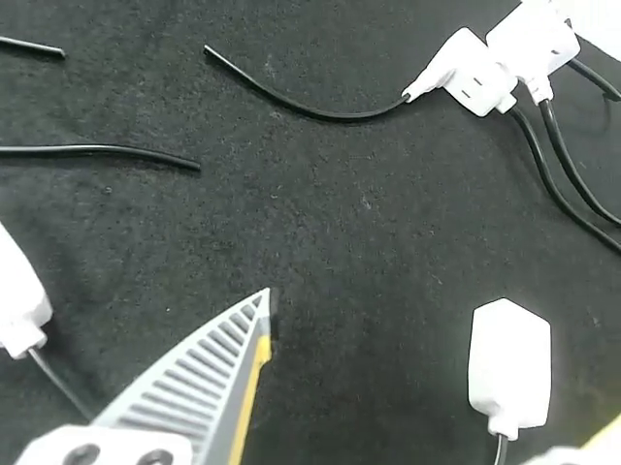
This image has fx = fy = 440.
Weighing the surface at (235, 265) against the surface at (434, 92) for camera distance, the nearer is the surface at (235, 265).
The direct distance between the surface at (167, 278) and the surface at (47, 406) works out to 55mm.
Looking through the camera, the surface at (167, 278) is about 167mm away.
